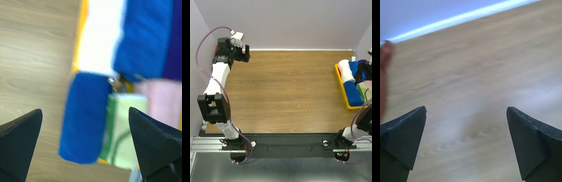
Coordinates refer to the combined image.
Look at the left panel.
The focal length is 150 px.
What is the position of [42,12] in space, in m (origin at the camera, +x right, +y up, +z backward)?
(-0.118, 0.192, -0.364)

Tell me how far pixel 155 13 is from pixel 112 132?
8.64 inches

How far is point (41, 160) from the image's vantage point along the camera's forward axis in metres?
0.390

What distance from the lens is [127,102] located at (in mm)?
255

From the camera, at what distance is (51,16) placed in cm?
36.4

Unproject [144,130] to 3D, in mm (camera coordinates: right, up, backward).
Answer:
(38, -29, -106)

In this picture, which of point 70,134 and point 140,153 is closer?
point 140,153

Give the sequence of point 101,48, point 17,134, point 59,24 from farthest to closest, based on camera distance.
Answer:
point 59,24
point 101,48
point 17,134

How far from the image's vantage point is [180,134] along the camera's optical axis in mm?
82

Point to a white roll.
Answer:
[101, 38]

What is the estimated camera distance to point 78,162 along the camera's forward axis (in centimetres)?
27.2

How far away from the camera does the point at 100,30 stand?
25.6 cm

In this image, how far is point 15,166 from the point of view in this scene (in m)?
0.096

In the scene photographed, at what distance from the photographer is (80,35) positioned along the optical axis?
0.304 meters

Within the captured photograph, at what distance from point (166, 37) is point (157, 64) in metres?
0.051

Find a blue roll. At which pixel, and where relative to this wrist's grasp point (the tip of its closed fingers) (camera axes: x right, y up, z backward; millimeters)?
[85,117], offset (-3, -27, -117)

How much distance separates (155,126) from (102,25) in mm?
211

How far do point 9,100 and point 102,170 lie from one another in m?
0.299

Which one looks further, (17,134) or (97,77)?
(97,77)
